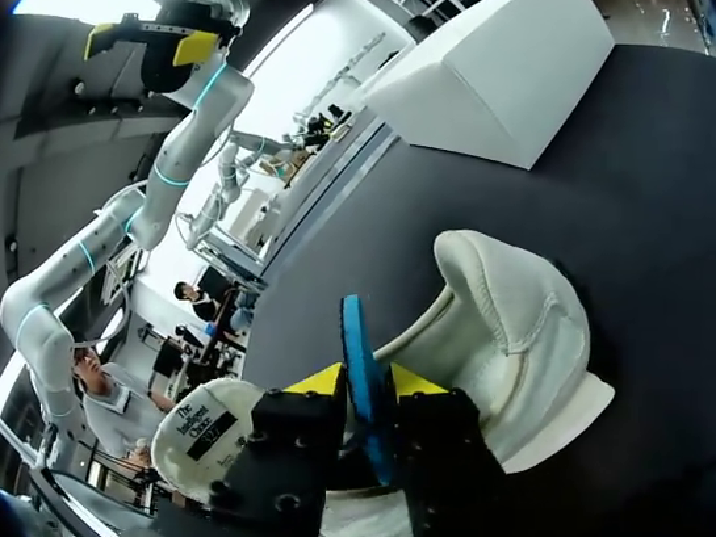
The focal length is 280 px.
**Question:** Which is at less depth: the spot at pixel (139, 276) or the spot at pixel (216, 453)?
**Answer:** The spot at pixel (216, 453)

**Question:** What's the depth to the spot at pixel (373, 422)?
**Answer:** 3.5 inches

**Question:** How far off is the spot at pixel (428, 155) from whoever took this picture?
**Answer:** 17.3 inches

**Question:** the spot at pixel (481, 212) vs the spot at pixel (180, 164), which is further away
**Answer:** The spot at pixel (180, 164)

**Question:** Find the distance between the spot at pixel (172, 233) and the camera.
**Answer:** 170.0 inches

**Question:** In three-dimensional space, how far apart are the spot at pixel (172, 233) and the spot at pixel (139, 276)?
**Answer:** 56.8 inches

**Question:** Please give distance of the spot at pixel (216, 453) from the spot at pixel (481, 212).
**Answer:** 11.8 inches

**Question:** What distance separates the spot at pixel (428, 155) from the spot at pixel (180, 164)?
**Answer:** 18.2 inches

